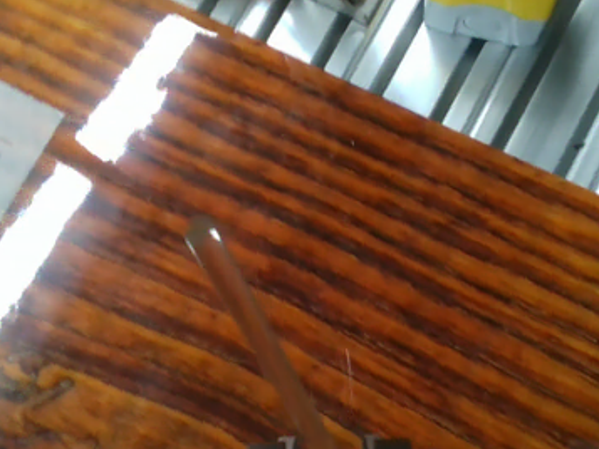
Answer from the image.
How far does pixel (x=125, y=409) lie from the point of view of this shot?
The depth is 423mm.
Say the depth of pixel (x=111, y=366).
Looks like 429mm.
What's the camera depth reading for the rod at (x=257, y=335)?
420mm.
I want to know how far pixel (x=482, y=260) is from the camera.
Pixel (x=482, y=260) sits about 420mm away.
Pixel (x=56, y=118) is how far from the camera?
Estimated at 464mm.
